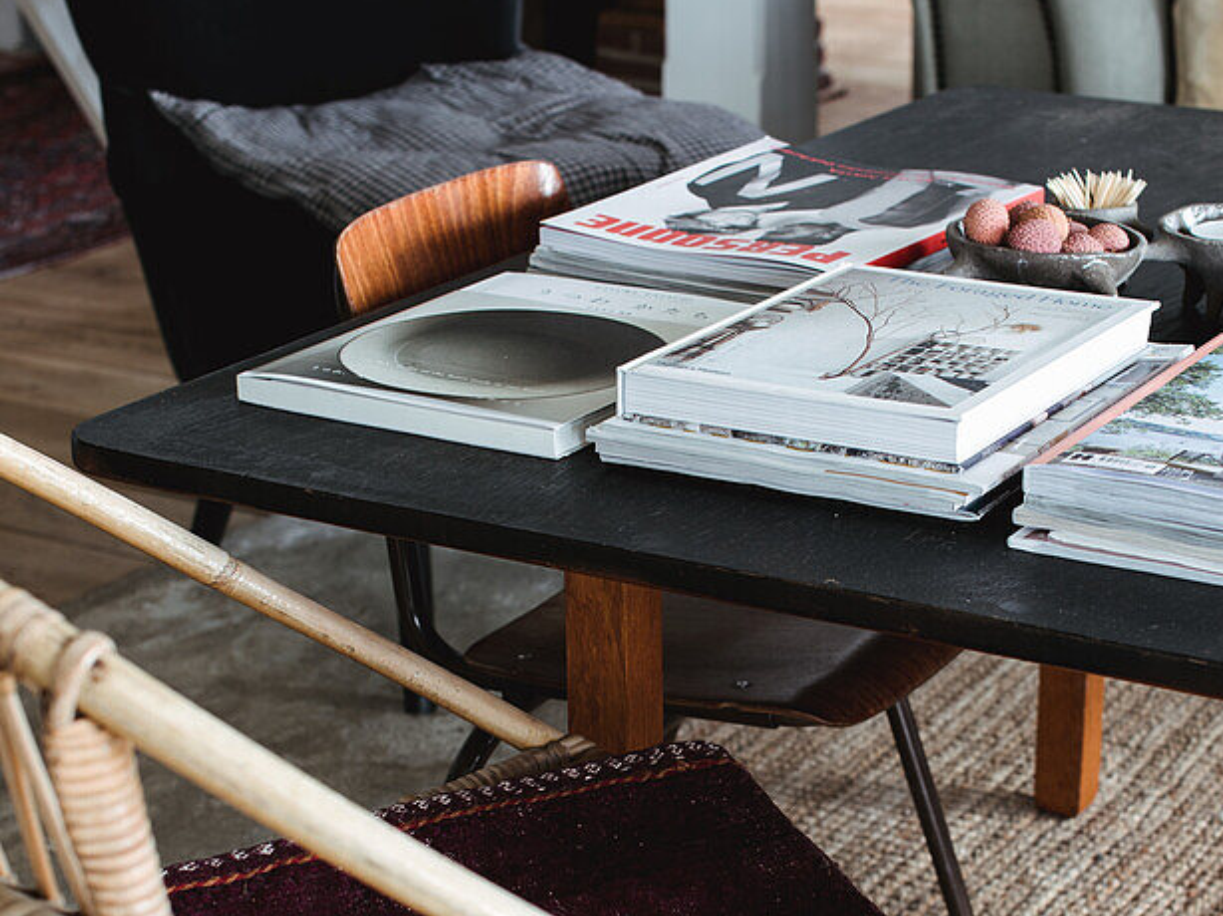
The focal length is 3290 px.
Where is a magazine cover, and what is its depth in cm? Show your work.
Pixel: (785, 212)
Endpoints: (544, 224), (1030, 194)
Size in the image = √((1030 - 544)² + (224 - 194)²) = 487 px
True size ≈ 30.0 cm
Depth = focal length · true size / size in the image = 3290 · 30.0 / 487 = 202.7 cm
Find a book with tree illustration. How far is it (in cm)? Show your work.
Pixel: (891, 363)
Endpoints: (618, 385), (1146, 341)
Size in the image = √((1146 - 618)² + (385 - 341)²) = 530 px
True size ≈ 26.9 cm
Depth = focal length · true size / size in the image = 3290 · 26.9 / 530 = 167.0 cm
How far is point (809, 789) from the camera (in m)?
2.638
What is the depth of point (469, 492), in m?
1.680
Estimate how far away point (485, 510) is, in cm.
165.7
